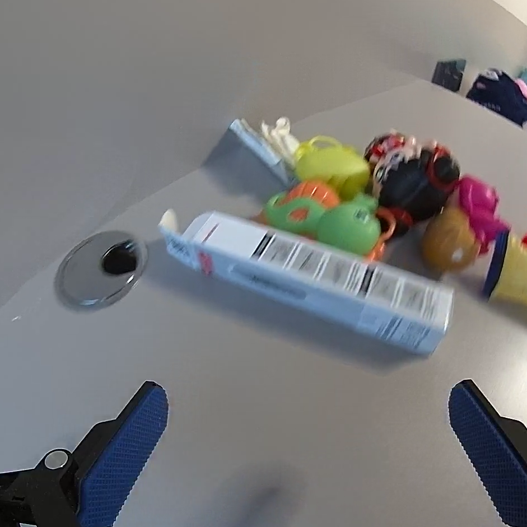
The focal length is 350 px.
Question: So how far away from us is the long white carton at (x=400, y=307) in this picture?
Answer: Its depth is about 15.8 cm.

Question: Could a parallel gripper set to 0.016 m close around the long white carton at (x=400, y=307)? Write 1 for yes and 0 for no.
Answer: 0

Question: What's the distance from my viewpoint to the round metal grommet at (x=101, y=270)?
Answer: Roughly 18.4 cm from the viewpoint.

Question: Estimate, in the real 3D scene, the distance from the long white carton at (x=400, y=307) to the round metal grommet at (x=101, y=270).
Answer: Roughly 17.3 cm in a straight line.

